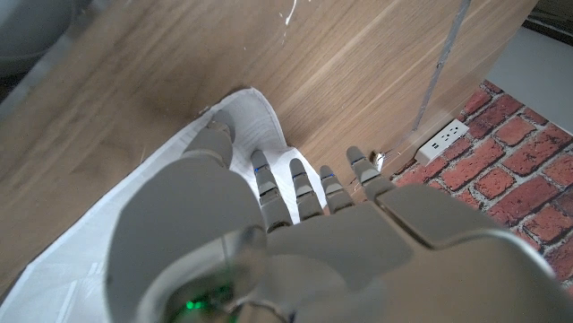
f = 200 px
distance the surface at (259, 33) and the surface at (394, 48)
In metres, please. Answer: 0.159 m
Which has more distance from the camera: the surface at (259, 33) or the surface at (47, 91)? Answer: The surface at (259, 33)
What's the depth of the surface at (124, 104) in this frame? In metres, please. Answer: 0.109 m
